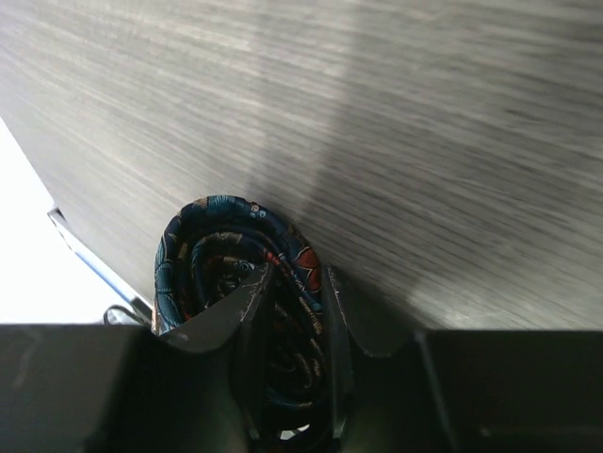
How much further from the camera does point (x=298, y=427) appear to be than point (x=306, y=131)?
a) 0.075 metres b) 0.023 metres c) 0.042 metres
b
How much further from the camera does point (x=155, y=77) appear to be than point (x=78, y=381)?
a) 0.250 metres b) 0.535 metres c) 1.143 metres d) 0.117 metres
d
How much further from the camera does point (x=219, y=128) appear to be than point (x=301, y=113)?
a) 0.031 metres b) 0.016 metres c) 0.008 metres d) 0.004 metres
a
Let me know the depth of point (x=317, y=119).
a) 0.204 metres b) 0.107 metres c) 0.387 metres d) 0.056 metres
b
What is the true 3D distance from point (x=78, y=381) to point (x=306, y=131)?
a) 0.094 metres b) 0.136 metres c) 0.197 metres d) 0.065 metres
a
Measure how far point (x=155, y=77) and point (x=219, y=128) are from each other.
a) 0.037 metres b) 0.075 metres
a
